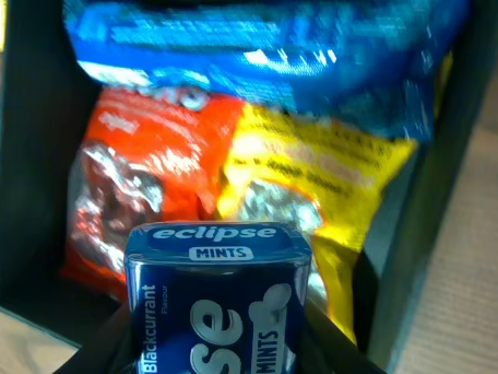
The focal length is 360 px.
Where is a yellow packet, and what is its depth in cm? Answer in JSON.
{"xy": [310, 171], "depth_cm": 15.5}
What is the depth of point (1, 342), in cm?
31.7
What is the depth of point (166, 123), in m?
0.177
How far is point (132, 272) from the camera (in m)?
0.070
